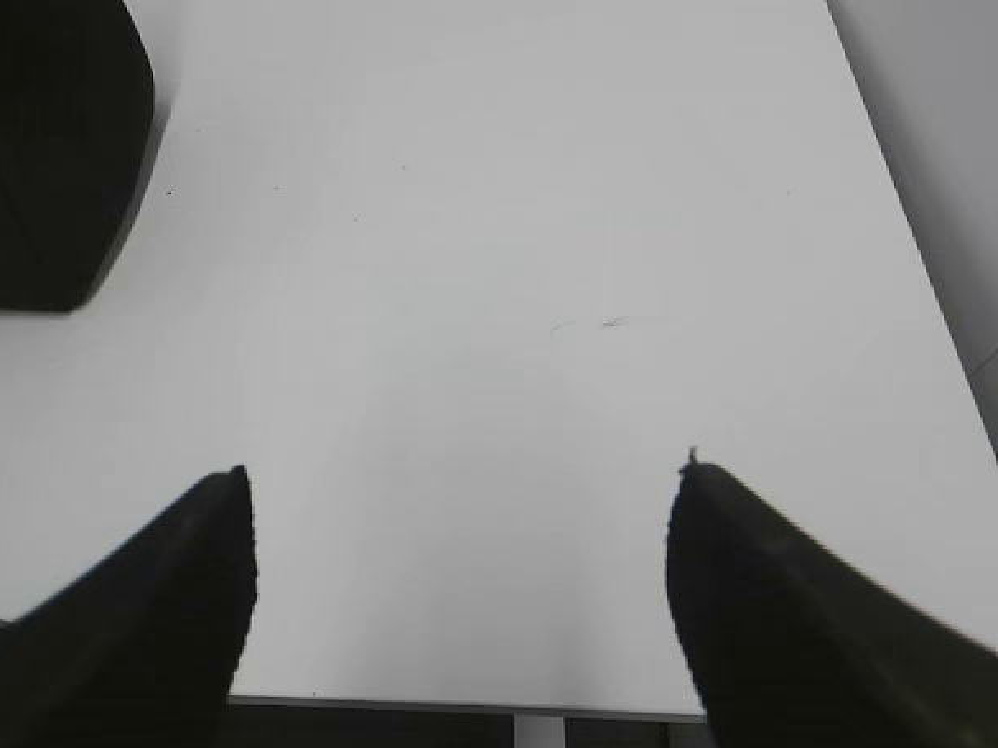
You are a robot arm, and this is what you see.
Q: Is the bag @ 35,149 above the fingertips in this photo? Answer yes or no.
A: Yes.
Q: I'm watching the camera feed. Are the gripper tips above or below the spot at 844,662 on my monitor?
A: Above.
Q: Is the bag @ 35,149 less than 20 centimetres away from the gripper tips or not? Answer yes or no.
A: No.
